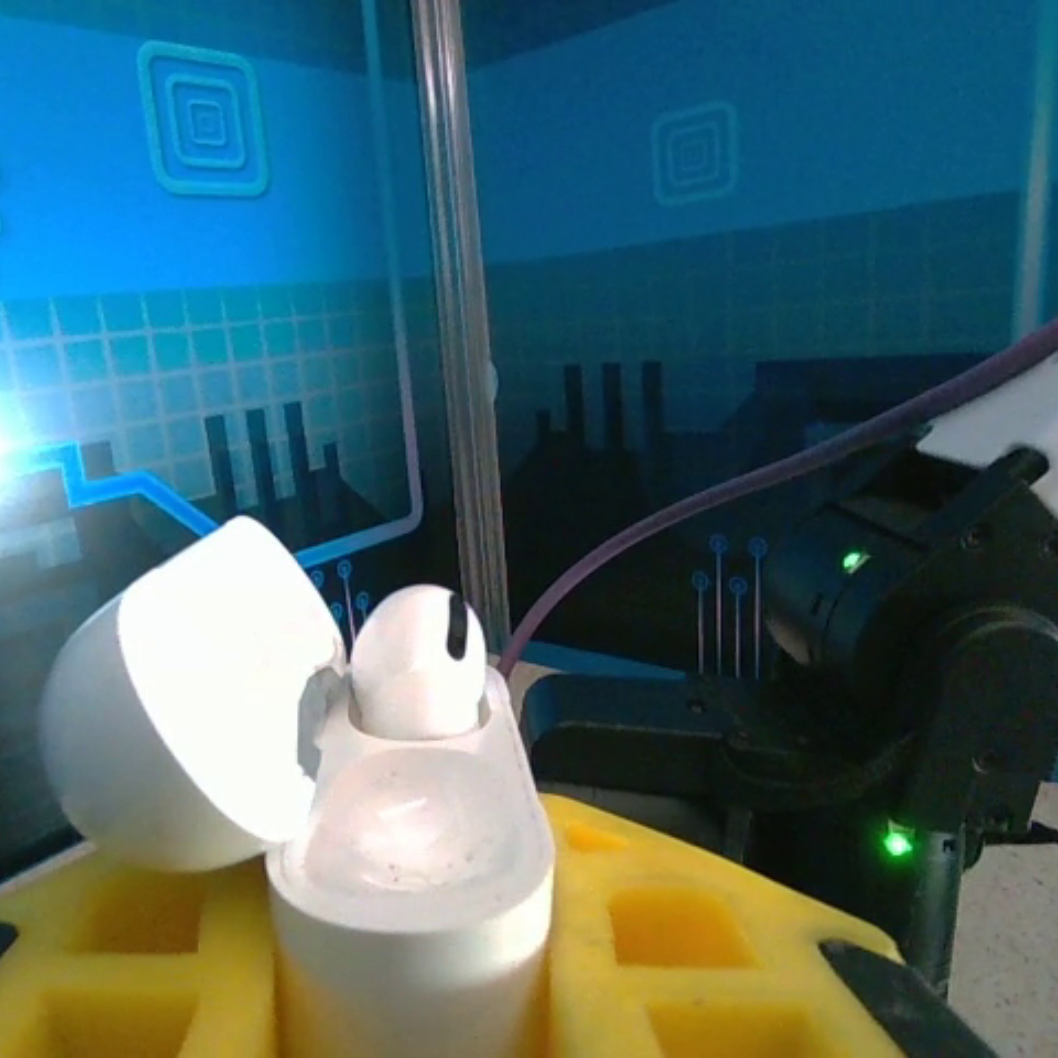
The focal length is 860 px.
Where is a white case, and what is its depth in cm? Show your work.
Position in the image: (408, 847)
Opposite edges: (133, 587), (532, 1010)
Span in the image = √((532 − 133)² + (1010 − 587)²) = 581 px
Physical span ≈ 4.1 cm
Depth = focal length × physical span ÷ span in the image = 860 × 4.1 ÷ 581 = 6.1 cm
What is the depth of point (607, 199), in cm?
79.3
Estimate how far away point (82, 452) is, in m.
0.655
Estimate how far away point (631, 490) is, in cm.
84.9
